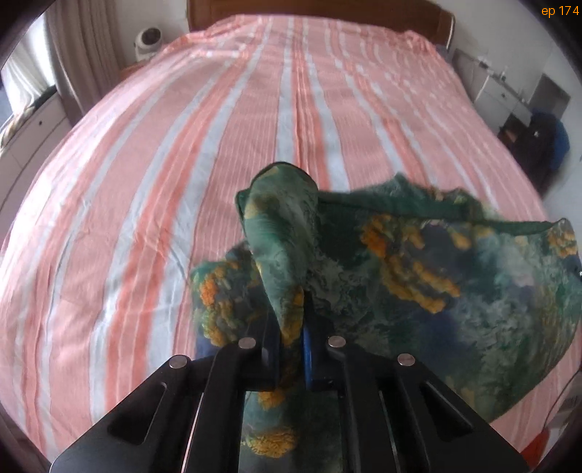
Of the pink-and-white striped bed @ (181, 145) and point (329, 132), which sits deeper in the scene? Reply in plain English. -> Between the pink-and-white striped bed @ (181, 145) and point (329, 132), the object deeper in the scene is point (329, 132).
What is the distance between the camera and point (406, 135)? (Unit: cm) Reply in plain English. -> From the viewpoint of this photo, point (406, 135) is 39.7 centimetres away.
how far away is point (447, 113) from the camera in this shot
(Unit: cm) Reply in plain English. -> As far as I can tell, point (447, 113) is 55.2 centimetres from the camera.
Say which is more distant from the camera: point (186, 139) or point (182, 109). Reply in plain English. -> Of point (186, 139) and point (182, 109), the one farther from the camera is point (182, 109).
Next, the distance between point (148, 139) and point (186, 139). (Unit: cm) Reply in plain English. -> Point (186, 139) lies at a distance from point (148, 139) of about 7.8 centimetres.
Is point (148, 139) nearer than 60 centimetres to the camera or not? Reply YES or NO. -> YES
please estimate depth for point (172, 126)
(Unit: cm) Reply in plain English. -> The estimated depth of point (172, 126) from the camera is 32.7 centimetres.
